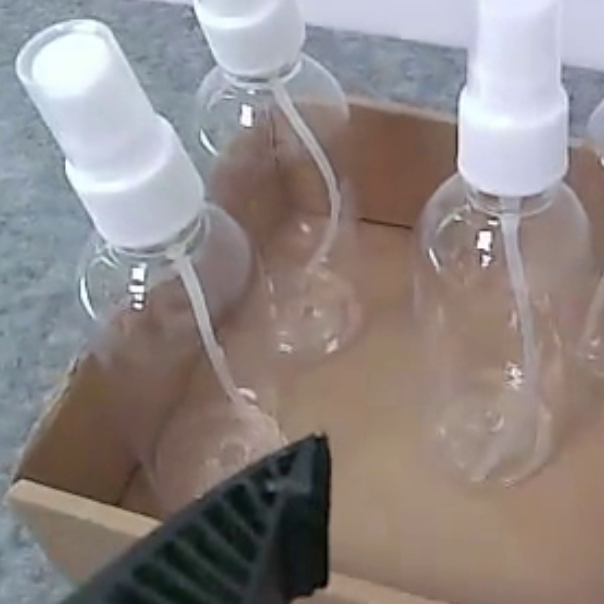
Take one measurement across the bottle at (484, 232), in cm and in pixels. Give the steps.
Actual span ≈ 4.0 cm
Edges: (417, 232), (587, 232)
Apparent span = 587 − 417 = 170 px
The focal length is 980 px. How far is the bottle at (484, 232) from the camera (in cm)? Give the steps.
Distance from the camera = focal length × actual span / apparent span = 980 × 4.0 / 170 = 23.1 cm
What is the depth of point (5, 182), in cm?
37.6
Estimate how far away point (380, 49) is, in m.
0.43
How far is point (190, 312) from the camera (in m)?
0.22
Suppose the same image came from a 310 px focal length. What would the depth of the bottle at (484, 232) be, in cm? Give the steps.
Distance from the camera = focal length × actual span / apparent span = 310 × 4.0 / 170 = 7.3 cm
